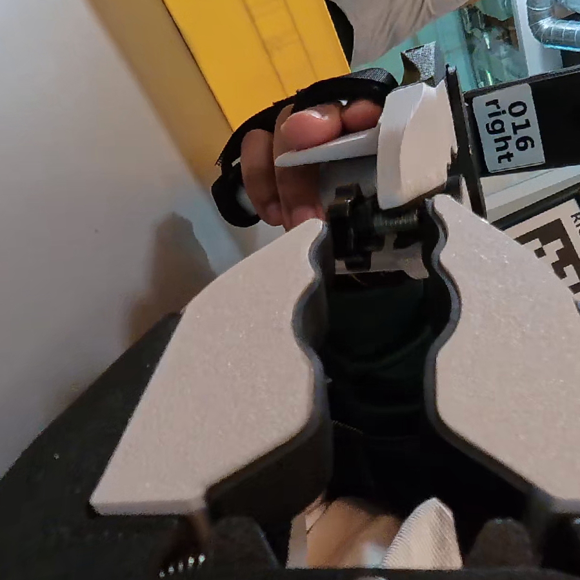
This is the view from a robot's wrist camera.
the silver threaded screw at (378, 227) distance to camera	5.2 inches
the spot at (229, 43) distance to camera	14.6 inches
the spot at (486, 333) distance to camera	3.3 inches
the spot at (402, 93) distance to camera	6.1 inches
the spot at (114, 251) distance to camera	7.3 inches
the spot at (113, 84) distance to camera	9.2 inches
